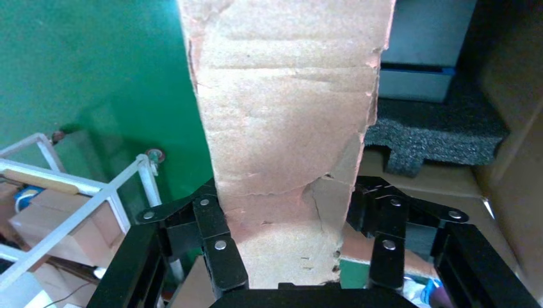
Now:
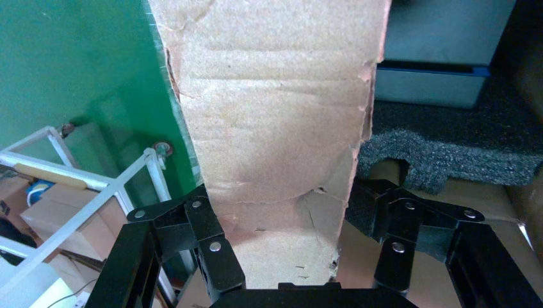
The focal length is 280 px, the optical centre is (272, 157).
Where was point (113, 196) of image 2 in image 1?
[105, 200]
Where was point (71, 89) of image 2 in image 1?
[62, 96]
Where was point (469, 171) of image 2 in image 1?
[440, 153]
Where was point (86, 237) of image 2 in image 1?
[77, 241]
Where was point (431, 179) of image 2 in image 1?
[410, 163]
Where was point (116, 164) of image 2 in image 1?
[105, 172]
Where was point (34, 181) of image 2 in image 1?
[23, 187]
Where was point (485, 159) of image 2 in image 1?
[452, 142]
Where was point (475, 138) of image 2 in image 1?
[444, 125]
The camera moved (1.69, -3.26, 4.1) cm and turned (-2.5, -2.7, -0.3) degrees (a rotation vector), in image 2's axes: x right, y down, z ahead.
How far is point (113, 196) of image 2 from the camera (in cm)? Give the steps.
In image 1: (105, 200)
Lens distortion: small
Without the rotation = (105, 200) rotated by (2.5, 2.7, 0.3) degrees = (123, 186)
Shift in x = 123 - 113 = 10 px
Pixels from centre = 123 - 272 = -149 px
Depth = (focal length * move right - pixels from centre * move ahead) / shift = (280 * 1.69 - (-149) * 4.1) / 10 = (473.2 - (-610.9)) / 10 = 1084.1 / 10 = 108.4 cm
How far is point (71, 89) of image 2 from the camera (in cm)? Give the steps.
In image 1: (62, 96)
Lens distortion: small
Without the rotation = (62, 96) rotated by (2.5, 2.7, 0.3) degrees = (80, 84)
Shift in x = 80 - 71 = 9 px, too small to triangulate
Estimated depth ~ 136.1 cm
